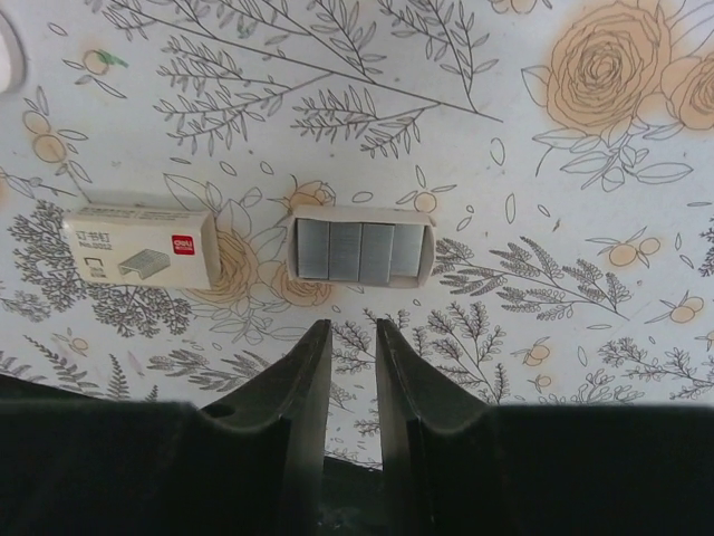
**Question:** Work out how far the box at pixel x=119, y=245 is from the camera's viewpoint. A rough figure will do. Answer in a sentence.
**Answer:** The camera is separated from the box at pixel x=119, y=245 by 7 in.

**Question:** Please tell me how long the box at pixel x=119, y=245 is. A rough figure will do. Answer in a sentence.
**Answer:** The estimate for the length of the box at pixel x=119, y=245 is 2 in.

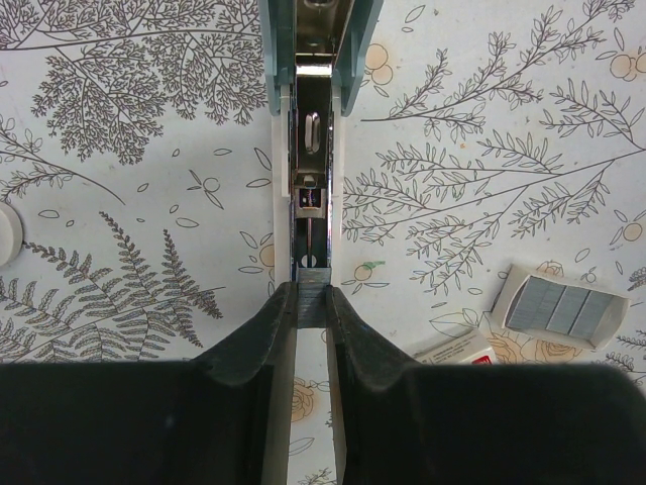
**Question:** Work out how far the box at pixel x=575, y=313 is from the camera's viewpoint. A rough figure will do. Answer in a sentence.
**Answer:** The camera is separated from the box at pixel x=575, y=313 by 8 in.

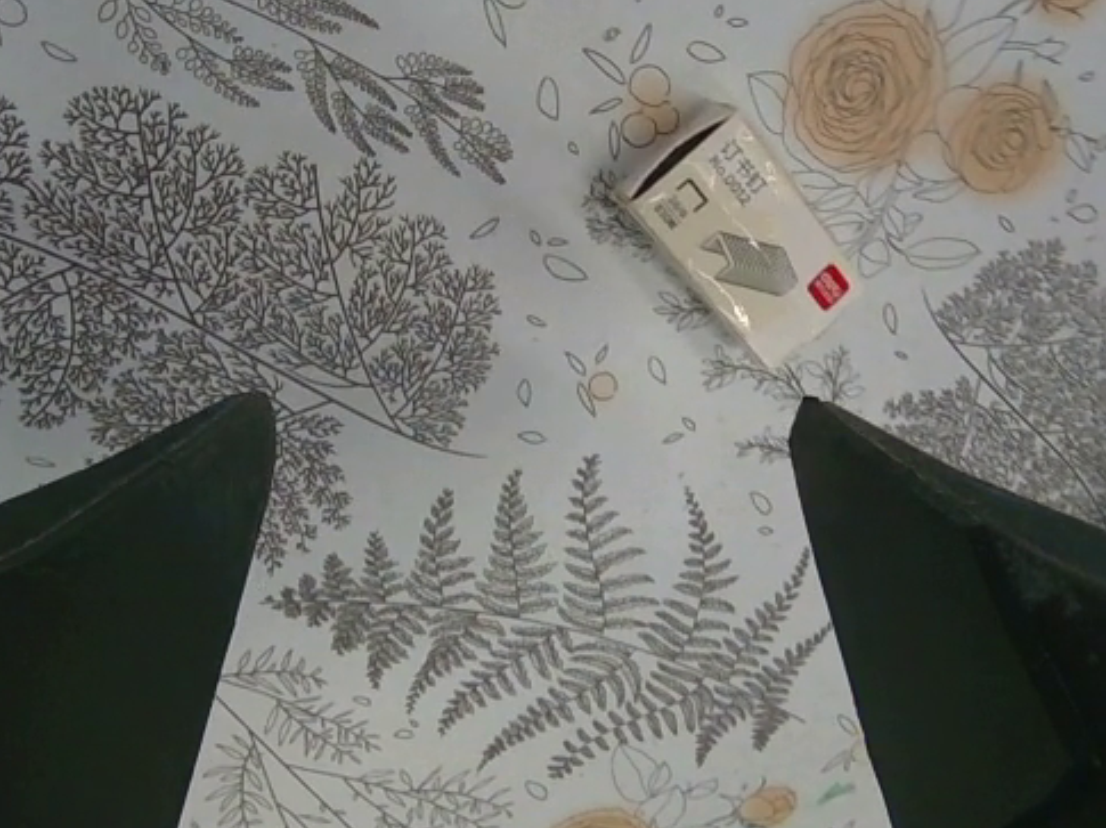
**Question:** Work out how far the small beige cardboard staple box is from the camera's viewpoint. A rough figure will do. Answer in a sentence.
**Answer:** The camera is separated from the small beige cardboard staple box by 7 in.

